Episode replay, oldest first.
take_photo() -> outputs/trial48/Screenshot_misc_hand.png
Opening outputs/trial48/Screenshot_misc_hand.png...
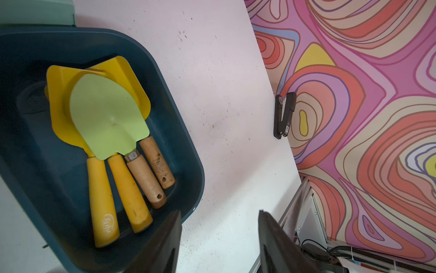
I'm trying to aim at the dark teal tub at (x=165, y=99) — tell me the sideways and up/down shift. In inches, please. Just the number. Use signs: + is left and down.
(+3.1, -1.2)
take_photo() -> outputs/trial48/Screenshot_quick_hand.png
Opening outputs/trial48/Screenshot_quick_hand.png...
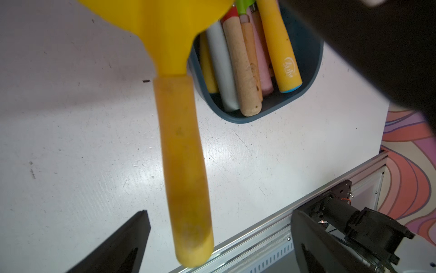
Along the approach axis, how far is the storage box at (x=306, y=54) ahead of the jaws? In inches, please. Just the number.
6.2
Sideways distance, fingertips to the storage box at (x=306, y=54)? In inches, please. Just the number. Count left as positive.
-4.5
